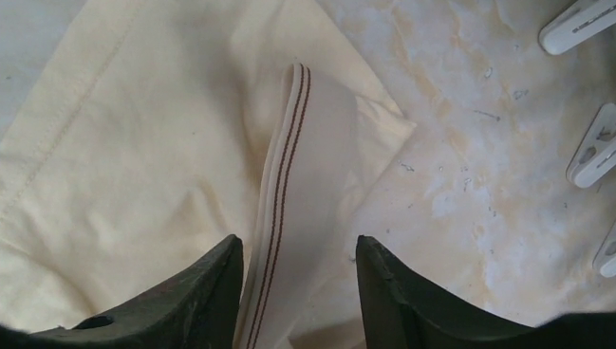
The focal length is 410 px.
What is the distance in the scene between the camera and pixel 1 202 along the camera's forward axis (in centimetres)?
14.7

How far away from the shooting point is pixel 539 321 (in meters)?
0.25

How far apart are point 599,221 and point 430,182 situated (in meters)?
0.14

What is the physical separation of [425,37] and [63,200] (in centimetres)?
17.5

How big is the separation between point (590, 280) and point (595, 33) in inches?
6.14

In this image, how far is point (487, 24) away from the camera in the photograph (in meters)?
0.21

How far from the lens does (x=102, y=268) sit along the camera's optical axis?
0.522 ft

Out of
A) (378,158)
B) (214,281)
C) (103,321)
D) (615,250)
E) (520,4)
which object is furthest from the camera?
(615,250)

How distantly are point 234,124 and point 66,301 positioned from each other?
0.306 feet

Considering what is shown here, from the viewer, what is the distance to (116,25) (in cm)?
15.6

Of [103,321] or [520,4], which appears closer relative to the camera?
[103,321]

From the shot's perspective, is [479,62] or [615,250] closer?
[479,62]

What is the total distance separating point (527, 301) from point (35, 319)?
0.837ft

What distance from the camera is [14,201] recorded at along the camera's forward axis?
148 mm

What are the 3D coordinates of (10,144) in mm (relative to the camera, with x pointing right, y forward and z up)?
(-107, 148, 11)

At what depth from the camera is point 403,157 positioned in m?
0.20

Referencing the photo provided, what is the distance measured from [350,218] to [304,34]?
87mm

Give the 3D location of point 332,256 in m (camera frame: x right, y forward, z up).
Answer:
(0.012, 0.196, -0.039)

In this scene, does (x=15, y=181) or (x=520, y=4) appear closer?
(x=15, y=181)

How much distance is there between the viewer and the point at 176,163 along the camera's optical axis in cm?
16.8

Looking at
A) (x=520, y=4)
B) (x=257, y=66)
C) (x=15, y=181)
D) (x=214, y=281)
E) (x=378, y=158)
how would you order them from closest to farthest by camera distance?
(x=214, y=281), (x=15, y=181), (x=257, y=66), (x=378, y=158), (x=520, y=4)

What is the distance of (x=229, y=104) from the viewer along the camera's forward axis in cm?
17.3

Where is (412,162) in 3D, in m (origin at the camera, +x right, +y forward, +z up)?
(0.053, 0.207, 0.006)
